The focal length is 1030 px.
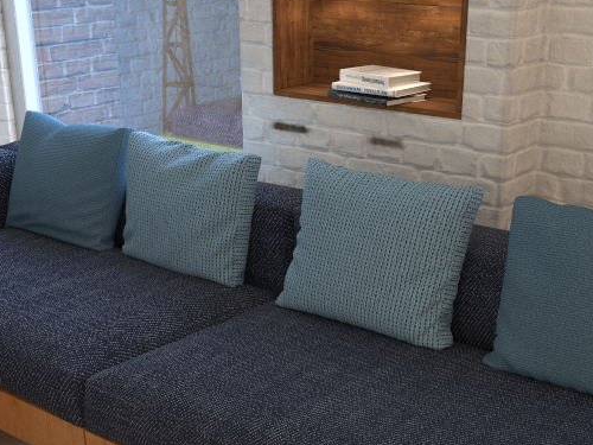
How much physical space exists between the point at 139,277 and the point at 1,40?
6.10ft

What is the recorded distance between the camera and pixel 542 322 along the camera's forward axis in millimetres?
2323

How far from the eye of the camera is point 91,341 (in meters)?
2.65

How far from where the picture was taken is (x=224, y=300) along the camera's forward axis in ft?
9.70

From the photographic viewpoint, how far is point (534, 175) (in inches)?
117

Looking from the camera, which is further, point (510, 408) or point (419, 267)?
point (419, 267)

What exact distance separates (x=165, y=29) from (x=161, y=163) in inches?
37.2

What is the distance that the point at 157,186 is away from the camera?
10.4ft

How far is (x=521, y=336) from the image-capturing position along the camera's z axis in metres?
2.36

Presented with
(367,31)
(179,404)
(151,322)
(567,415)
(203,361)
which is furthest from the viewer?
(367,31)

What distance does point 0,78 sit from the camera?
4560 mm

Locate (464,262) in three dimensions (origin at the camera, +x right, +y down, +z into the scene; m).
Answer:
(0.42, 0.10, 2.64)

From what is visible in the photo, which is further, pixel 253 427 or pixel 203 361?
pixel 203 361

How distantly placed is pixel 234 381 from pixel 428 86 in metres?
1.17

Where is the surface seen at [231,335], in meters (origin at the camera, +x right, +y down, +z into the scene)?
(-0.17, 0.29, 2.64)

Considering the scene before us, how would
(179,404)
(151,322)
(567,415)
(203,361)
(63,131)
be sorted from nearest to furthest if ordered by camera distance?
1. (567,415)
2. (179,404)
3. (203,361)
4. (151,322)
5. (63,131)

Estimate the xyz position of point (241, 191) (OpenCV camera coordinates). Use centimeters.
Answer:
(-16, -8, 302)

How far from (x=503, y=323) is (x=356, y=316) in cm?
39

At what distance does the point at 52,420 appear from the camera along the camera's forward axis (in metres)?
2.63

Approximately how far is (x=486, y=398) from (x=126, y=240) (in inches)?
58.7

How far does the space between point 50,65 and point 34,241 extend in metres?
1.24

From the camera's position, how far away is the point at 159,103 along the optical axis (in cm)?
408

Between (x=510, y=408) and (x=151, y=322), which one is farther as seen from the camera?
(x=151, y=322)
